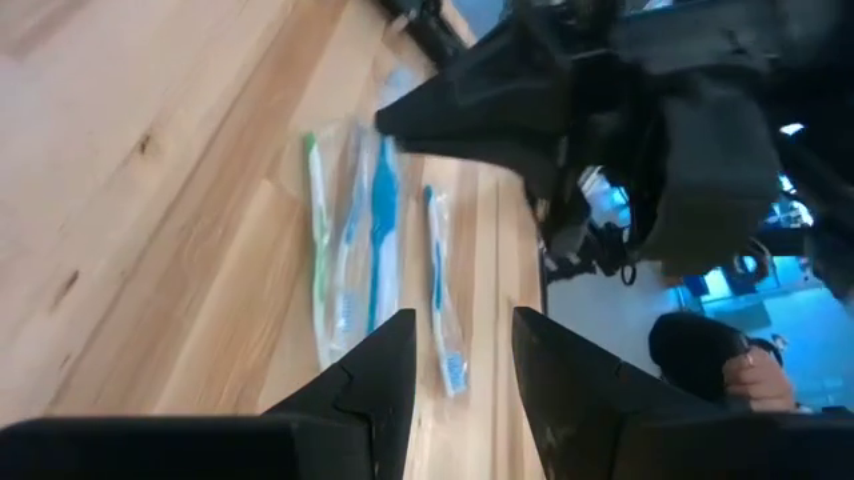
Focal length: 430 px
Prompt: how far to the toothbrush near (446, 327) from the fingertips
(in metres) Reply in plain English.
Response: Straight-line range from the fingertips to the toothbrush near (446, 327): 0.251 m.

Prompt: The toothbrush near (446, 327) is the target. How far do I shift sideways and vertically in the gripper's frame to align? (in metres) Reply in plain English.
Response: To center the toothbrush near (446, 327) on the tool axis, the gripper moves 0.003 m to the right and 0.130 m down.

